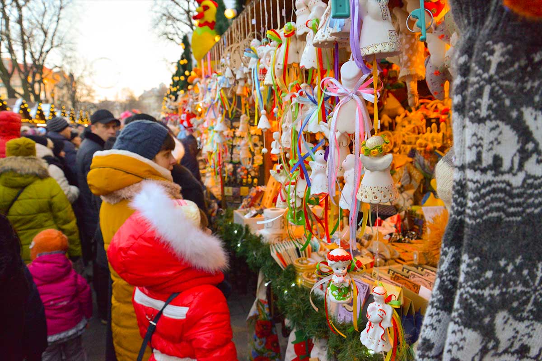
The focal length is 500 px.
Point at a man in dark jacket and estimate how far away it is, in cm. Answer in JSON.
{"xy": [84, 162], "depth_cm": 340.4}
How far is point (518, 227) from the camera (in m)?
1.01
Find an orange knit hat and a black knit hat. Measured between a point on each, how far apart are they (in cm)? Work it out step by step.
Orange knit hat: pixel (48, 242), depth: about 266.1 cm
Black knit hat: pixel (142, 138), depth: about 231.3 cm
Difference in the image plane: about 79.1 cm
Depth difference = 266.1 - 231.3 = 34.8 cm
Distance = sqrt(difference in the image plane^2 + depth difference^2) = sqrt(79.1^2 + 34.8^2) = 86.4 cm
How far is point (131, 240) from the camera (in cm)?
182.5
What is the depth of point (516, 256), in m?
1.01
